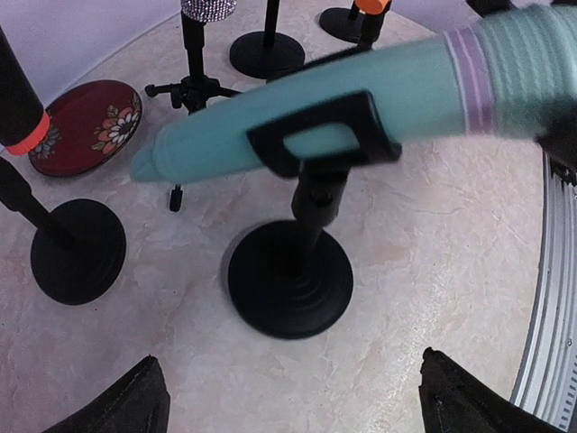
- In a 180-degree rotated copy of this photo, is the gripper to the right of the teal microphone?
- Yes.
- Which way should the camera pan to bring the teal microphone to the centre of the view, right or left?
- Right.
